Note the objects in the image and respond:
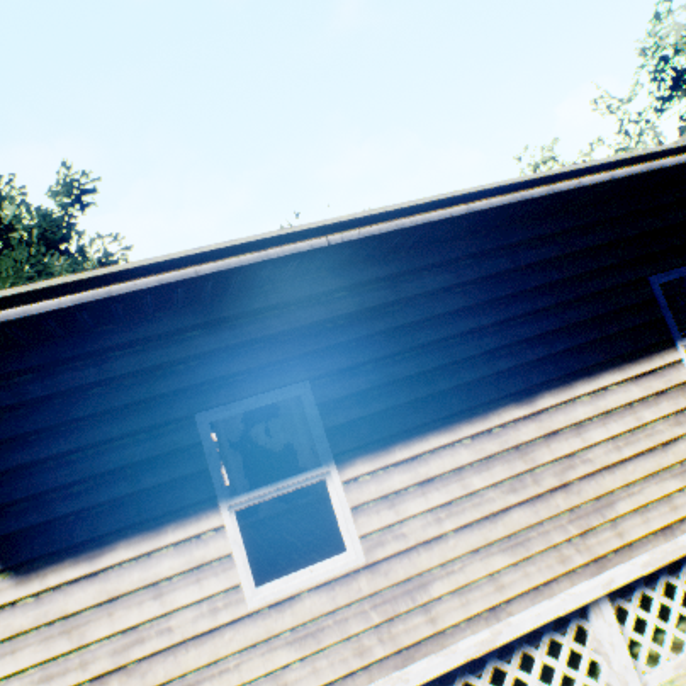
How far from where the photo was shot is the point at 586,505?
5.44m

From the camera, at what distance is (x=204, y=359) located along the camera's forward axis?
4.60m

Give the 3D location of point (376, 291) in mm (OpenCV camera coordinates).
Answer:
(293, -498, 5207)

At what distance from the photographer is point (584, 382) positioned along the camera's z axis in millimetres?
5706

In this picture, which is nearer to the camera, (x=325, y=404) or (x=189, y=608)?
(x=189, y=608)

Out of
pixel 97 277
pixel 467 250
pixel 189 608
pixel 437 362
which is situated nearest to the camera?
pixel 97 277

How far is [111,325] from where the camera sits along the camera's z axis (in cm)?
441

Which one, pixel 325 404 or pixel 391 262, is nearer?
pixel 325 404

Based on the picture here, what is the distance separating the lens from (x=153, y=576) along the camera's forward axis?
4168 mm

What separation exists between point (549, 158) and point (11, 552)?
5676 cm

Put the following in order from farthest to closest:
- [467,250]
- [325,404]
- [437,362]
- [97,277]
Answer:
[467,250] > [437,362] > [325,404] > [97,277]

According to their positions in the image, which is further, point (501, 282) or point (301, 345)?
point (501, 282)

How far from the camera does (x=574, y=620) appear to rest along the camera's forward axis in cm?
526

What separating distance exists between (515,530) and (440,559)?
781mm

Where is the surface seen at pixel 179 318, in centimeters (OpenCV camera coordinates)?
(-143, -22, 459)

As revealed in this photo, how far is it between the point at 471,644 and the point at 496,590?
1.70 ft

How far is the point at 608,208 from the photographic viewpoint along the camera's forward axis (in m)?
6.25

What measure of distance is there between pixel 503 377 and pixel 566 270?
4.66 feet

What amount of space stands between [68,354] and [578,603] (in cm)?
490

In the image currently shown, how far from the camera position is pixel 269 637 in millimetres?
4351

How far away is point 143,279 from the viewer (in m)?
3.37

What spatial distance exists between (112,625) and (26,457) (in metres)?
1.43

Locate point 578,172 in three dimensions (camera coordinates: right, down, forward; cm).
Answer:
(185, -137, 449)
